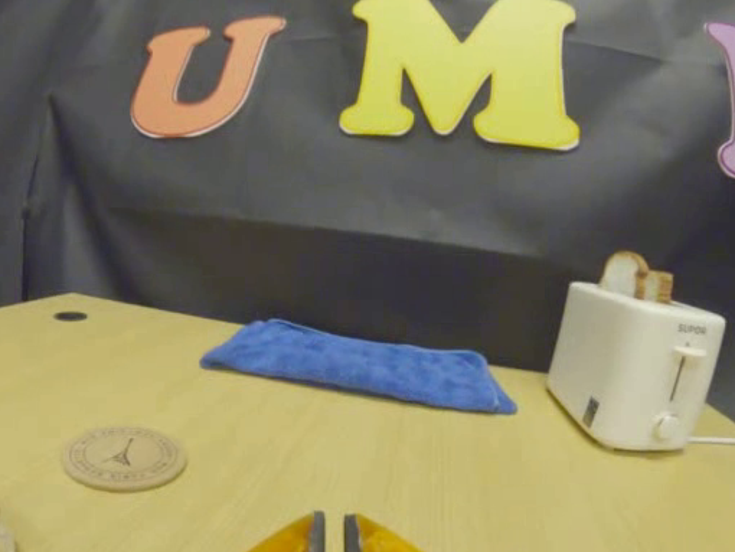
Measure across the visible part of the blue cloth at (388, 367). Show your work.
Real size ≈ 34.8 cm
Edge pixels: (226, 341), (499, 386)
Size in pixels = √((499 - 226)² + (386 - 341)²) = 277 px
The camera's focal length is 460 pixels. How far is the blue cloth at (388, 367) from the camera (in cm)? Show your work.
Depth = focal length × real size / size in pixels = 460 × 34.8 / 277 = 57.8 cm
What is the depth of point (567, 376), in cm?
50.7
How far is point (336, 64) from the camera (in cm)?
64.8
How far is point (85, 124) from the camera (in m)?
0.770
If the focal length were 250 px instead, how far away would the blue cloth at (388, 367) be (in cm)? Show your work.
Depth = focal length × real size / size in pixels = 250 × 34.8 / 277 = 31.4 cm
